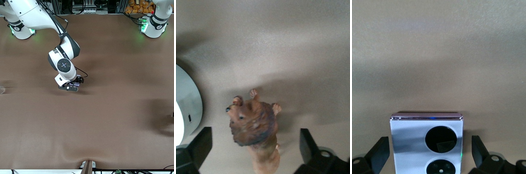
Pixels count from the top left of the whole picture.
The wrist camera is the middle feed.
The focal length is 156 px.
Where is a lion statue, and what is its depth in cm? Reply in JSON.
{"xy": [254, 127], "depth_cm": 10.5}
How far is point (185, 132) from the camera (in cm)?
17.2
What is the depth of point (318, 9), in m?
0.138
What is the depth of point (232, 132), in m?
0.111
